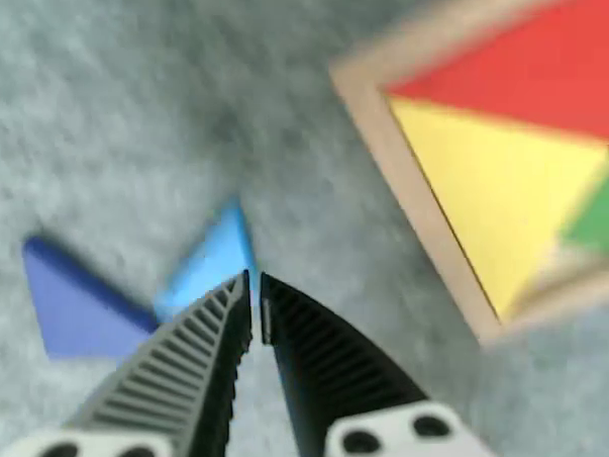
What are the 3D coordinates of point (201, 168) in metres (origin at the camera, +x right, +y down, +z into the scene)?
(-0.032, -0.019, 0.142)

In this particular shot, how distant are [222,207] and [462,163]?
74 millimetres

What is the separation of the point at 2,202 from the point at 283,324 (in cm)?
10.1

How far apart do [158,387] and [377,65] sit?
0.274ft

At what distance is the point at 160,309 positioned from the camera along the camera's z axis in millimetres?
169

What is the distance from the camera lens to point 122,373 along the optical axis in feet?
0.286

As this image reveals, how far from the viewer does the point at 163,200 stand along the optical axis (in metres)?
0.148

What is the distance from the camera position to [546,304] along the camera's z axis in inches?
6.13

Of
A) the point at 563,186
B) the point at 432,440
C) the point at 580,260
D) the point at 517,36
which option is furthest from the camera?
the point at 580,260

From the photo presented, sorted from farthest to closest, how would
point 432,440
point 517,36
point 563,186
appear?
1. point 563,186
2. point 517,36
3. point 432,440

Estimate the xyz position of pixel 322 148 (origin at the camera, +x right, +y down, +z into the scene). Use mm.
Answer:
(6, -25, 140)

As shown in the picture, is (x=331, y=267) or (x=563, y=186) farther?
(x=331, y=267)

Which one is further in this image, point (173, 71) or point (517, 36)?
point (173, 71)

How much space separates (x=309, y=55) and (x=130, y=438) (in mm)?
98

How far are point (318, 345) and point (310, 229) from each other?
0.209ft

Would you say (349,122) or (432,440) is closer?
(432,440)

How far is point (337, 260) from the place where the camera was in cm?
16.5

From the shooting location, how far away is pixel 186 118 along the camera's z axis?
0.437 ft

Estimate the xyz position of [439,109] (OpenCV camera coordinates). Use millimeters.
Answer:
(32, -28, 111)

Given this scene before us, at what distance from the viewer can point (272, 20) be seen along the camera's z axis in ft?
0.386

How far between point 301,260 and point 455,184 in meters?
0.062

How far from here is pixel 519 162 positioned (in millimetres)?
119

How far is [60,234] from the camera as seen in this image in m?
0.151
